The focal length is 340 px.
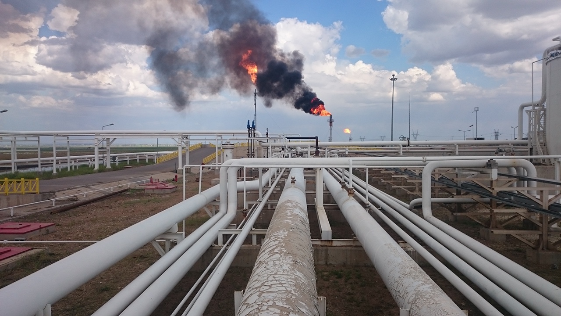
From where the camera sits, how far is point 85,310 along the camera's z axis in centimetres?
598

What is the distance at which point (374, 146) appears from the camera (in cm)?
2073

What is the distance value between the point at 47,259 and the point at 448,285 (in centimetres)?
925

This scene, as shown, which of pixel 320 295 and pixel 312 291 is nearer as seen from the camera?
pixel 312 291

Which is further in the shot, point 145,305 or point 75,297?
point 75,297

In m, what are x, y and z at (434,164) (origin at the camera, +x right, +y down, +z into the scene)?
(3.05, 0.13, 6.77)

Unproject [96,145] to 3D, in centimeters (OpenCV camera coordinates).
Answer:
(-1514, -106, 2820)

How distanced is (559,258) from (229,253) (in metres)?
7.39

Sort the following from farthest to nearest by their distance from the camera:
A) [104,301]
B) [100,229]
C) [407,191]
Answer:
[407,191], [100,229], [104,301]

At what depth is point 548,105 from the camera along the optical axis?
50.4 feet

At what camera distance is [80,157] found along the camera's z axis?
1379 inches

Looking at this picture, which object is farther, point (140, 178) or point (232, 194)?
point (140, 178)

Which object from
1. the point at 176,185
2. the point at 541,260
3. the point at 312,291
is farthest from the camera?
the point at 176,185

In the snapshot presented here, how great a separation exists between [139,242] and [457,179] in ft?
25.4

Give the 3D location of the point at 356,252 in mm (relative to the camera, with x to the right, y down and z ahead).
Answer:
(1705, 2108, 7699)

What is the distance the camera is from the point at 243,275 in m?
7.60

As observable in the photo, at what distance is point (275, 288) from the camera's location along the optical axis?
2.39 m

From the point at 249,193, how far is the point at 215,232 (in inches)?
315

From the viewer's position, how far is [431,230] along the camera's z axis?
17.5ft

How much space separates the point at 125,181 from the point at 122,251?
2089 centimetres

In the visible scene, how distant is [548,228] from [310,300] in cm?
802

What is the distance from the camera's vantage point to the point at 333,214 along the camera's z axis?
1195 cm

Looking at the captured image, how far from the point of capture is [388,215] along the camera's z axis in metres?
11.4
